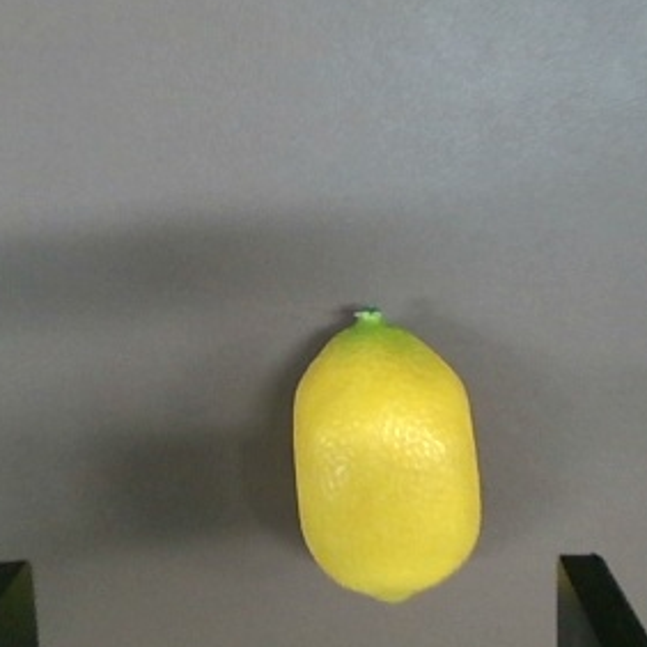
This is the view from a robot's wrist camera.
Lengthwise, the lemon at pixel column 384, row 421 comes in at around 4 in.
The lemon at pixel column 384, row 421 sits 10 in from the camera.
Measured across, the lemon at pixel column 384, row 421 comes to 2 in.
